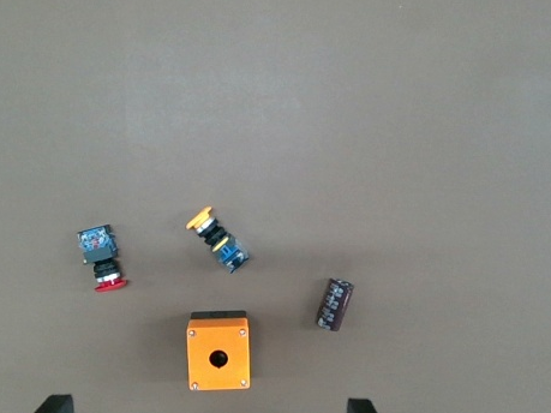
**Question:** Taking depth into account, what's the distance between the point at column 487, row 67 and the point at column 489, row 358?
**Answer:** roughly 37.5 centimetres

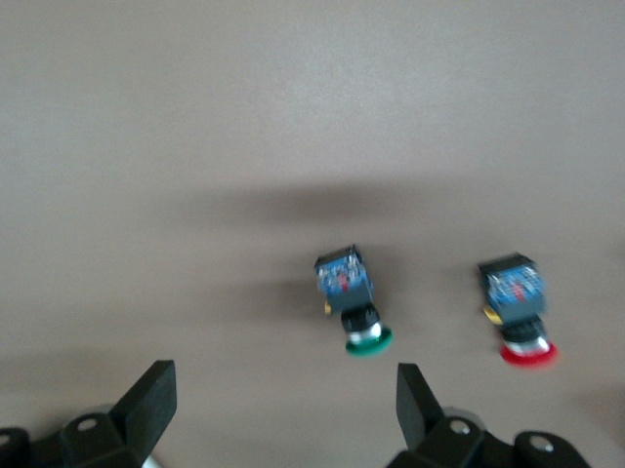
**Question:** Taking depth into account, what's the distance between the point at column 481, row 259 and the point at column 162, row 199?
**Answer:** roughly 25.5 centimetres

